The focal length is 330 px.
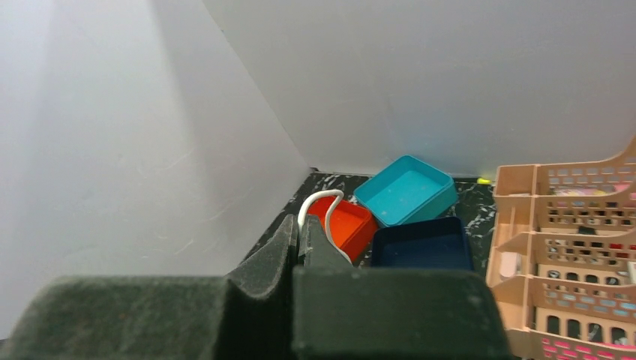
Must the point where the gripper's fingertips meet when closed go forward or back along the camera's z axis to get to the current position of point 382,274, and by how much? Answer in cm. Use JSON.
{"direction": "back", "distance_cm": 11.5}

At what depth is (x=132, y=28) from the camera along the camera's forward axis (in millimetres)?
737

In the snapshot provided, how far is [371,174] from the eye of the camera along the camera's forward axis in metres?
0.97

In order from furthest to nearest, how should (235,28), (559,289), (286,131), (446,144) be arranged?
1. (286,131)
2. (235,28)
3. (446,144)
4. (559,289)

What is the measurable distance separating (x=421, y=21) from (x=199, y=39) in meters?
0.57

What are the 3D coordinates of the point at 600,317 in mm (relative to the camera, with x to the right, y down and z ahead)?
(400, 191, 457)

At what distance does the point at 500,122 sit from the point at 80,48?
34.60 inches

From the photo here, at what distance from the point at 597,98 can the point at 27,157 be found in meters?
1.03

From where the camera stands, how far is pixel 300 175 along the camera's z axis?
3.746 ft

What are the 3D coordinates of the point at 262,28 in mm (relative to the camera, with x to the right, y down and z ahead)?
(-141, -391, 818)

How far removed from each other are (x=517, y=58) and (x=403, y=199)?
0.39m

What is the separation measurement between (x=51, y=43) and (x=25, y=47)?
0.140 feet

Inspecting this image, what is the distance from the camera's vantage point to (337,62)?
0.77 metres

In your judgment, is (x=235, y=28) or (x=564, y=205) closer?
(x=564, y=205)

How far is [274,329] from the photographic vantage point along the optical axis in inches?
2.34

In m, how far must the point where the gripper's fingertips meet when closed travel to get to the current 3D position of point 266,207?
0.91

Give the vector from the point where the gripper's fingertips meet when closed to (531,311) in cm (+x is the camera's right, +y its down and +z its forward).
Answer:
(32.5, 17.4, 33.1)

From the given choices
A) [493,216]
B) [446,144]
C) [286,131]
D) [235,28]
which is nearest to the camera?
[493,216]

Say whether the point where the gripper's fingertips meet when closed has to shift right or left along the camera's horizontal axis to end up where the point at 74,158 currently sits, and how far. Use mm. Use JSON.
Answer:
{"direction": "left", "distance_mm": 507}

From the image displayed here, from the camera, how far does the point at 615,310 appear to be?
0.44 meters

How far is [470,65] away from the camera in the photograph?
60.4 cm

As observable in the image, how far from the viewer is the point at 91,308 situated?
31 millimetres

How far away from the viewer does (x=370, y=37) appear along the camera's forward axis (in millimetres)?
678

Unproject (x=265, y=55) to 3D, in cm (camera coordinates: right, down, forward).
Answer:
(-14.5, -34.8, 87.9)

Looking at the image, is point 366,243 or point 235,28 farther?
point 235,28

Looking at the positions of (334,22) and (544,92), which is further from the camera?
(334,22)

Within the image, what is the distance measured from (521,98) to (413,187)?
32.3cm
